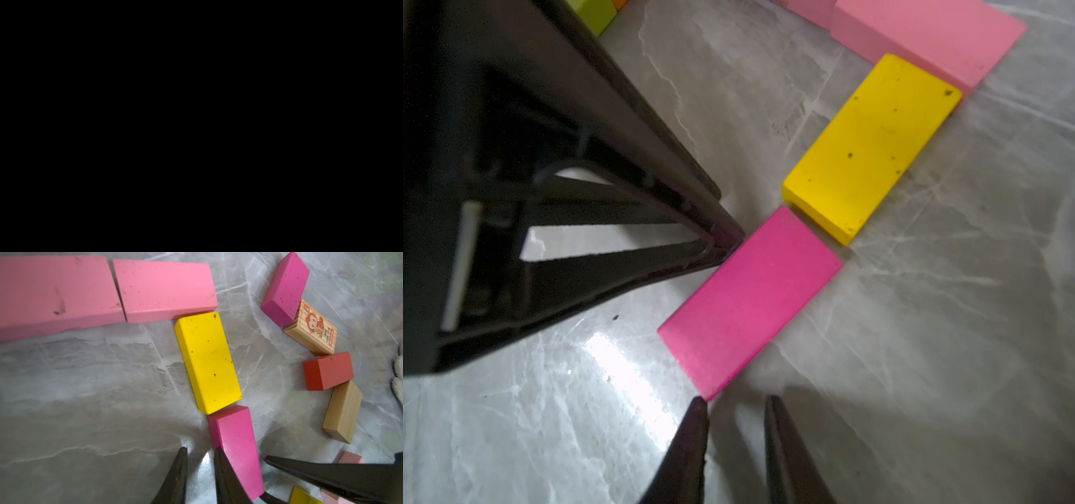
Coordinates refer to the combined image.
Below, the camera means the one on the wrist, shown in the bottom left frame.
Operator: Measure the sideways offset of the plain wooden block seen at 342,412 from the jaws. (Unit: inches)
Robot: 5.9 inches to the right or so.
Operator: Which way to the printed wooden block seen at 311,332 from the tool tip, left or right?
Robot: Right, no doubt.
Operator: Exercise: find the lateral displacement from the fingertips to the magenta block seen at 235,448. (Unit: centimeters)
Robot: 2.4 centimeters to the right, approximately.
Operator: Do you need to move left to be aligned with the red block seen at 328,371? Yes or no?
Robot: No.
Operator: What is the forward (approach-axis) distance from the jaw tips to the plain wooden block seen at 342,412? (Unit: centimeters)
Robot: 5.5 centimeters in the pointing direction.
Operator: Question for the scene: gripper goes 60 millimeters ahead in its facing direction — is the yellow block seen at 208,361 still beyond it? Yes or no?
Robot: No.
